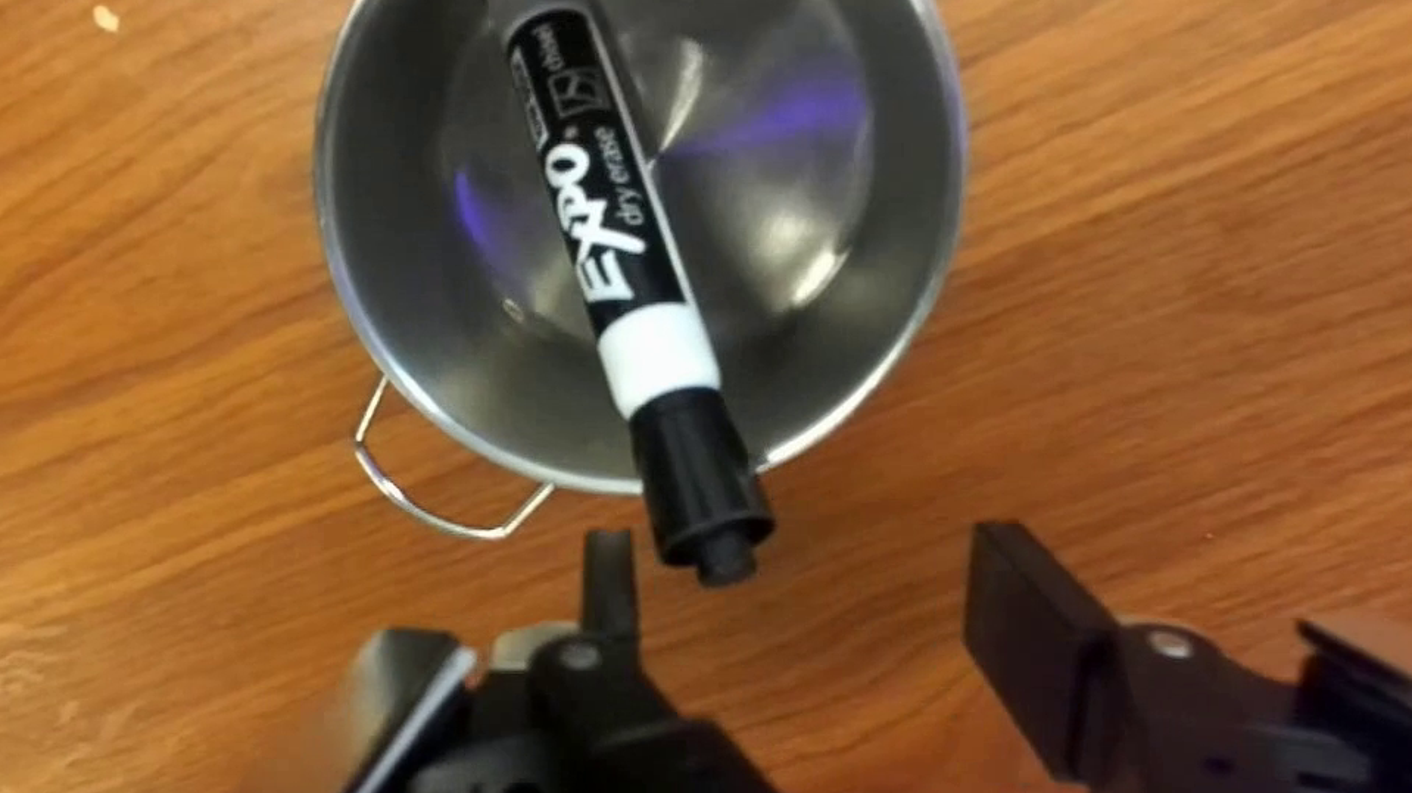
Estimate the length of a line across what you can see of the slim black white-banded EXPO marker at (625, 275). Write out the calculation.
Real size ≈ 1.7 cm
Opposite edges: (580, 290), (679, 258)
Size in the image = √((679 - 580)² + (290 - 258)²) = 104 px
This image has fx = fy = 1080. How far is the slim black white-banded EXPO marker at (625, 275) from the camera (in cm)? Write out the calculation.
Depth = focal length × real size / size in the image = 1080 × 1.7 / 104 = 17.7 cm
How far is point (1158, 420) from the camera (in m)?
0.238
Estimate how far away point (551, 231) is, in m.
0.232
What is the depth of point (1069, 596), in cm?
13.4
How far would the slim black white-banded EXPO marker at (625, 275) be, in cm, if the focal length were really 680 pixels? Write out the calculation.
Depth = focal length × real size / size in the image = 680 × 1.7 / 104 = 11.1 cm
